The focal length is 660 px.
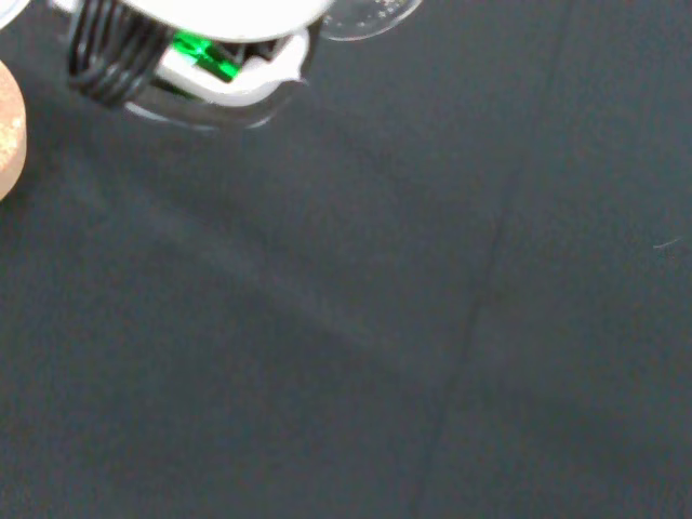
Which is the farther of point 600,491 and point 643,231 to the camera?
point 643,231

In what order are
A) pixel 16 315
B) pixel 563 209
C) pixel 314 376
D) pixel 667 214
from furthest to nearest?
pixel 667 214 → pixel 563 209 → pixel 314 376 → pixel 16 315

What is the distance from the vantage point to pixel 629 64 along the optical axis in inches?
19.75

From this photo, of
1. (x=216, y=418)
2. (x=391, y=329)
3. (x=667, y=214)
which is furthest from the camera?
(x=667, y=214)

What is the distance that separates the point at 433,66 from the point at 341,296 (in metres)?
0.170

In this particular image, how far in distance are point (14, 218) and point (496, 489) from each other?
0.888ft

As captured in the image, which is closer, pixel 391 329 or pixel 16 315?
pixel 16 315

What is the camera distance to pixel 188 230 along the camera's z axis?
323 millimetres

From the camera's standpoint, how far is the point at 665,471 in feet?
1.316

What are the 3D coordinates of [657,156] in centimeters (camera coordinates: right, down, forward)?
(22.4, -7.6, 48.4)

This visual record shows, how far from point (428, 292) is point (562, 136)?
16.4 centimetres

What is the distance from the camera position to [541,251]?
413mm

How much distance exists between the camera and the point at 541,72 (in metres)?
0.459

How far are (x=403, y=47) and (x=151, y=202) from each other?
0.629 ft

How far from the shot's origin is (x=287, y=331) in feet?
1.080

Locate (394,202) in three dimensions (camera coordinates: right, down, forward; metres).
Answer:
(0.026, -0.033, 0.378)

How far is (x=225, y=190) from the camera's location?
337 millimetres

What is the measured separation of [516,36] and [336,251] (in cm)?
22.0

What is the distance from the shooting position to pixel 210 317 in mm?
315

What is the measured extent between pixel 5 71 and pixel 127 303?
0.110 meters

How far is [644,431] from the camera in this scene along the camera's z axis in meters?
0.404

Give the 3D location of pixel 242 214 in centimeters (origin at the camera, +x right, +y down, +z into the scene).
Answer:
(-5.4, -2.4, 33.7)

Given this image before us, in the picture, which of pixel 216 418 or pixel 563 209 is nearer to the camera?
pixel 216 418
